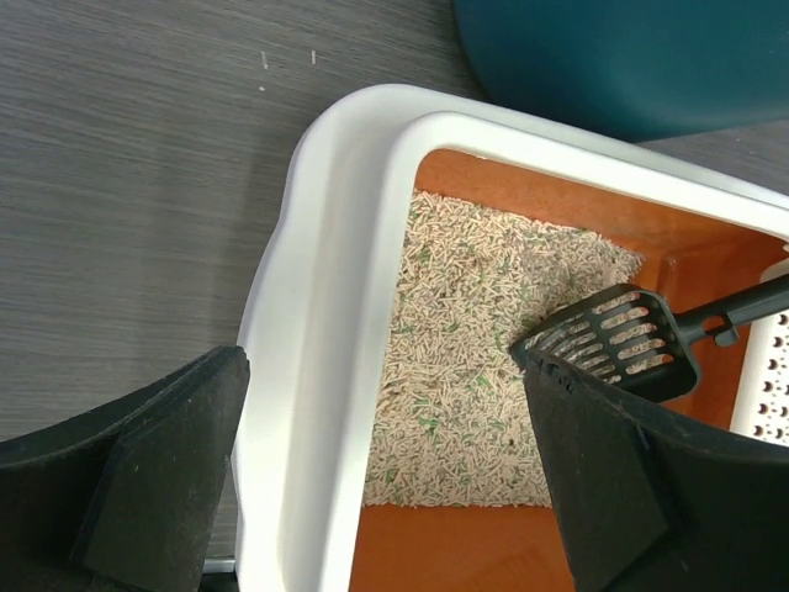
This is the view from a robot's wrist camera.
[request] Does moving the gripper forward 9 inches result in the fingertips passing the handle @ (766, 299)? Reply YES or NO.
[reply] YES
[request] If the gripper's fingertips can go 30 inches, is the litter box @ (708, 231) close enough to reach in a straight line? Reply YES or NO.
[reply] YES
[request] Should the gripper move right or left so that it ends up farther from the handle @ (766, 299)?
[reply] left
